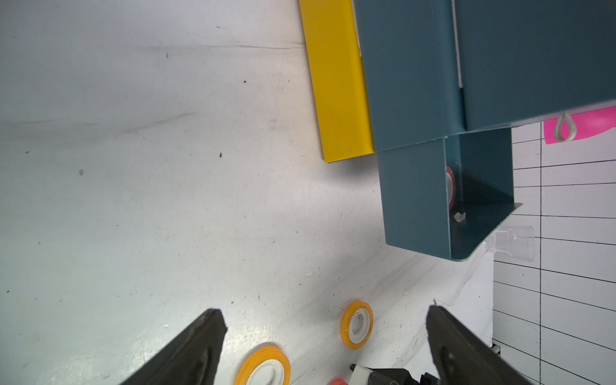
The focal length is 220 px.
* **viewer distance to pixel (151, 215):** 16.0cm
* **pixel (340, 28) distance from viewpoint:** 19.4cm
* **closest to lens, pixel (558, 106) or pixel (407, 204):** Pixel (558, 106)
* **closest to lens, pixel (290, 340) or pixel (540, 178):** Pixel (290, 340)
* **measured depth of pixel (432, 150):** 15.6cm
